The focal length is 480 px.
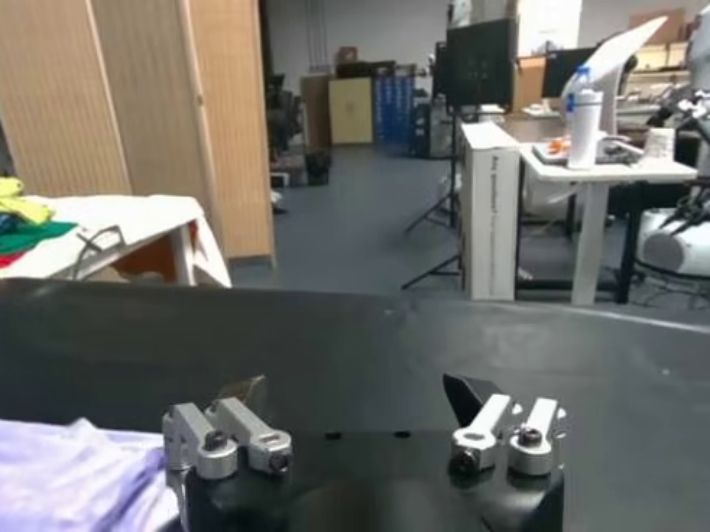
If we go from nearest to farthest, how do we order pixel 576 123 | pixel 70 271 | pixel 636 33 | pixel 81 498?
pixel 81 498, pixel 70 271, pixel 576 123, pixel 636 33

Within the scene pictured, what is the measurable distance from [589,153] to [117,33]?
2054mm

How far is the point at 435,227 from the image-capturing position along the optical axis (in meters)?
3.56

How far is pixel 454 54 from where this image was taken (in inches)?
81.23

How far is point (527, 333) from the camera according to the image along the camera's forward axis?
52.7 cm

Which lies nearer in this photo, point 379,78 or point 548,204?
point 548,204

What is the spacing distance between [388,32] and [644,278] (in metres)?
5.19

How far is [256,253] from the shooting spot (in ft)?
9.54

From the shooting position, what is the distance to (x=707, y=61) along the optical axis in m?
2.30

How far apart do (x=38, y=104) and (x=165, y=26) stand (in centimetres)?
71.3

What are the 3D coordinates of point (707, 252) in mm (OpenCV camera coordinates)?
(1717, -66, 2378)

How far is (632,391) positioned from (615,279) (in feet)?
7.38

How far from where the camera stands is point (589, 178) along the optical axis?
122.2cm

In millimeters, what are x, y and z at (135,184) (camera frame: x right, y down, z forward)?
(-1136, -421, 2410)

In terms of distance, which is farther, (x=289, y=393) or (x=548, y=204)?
(x=548, y=204)

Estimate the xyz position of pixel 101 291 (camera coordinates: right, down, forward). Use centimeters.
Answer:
(-38.5, 3.8, 70.4)

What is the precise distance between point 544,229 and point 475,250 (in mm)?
2291

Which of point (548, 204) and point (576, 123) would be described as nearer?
point (576, 123)

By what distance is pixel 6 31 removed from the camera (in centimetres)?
201.2

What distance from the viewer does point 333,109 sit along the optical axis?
7.04 m

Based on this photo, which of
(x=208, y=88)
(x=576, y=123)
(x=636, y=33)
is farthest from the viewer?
(x=208, y=88)

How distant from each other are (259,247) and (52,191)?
3.696ft

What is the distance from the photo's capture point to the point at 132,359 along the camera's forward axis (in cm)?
52.2
